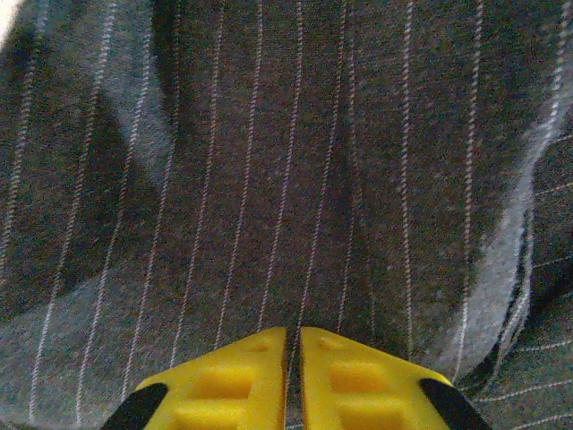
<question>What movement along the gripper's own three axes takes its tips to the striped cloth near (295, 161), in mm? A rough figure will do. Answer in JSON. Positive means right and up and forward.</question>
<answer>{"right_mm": 1, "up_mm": 41, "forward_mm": 31}</answer>
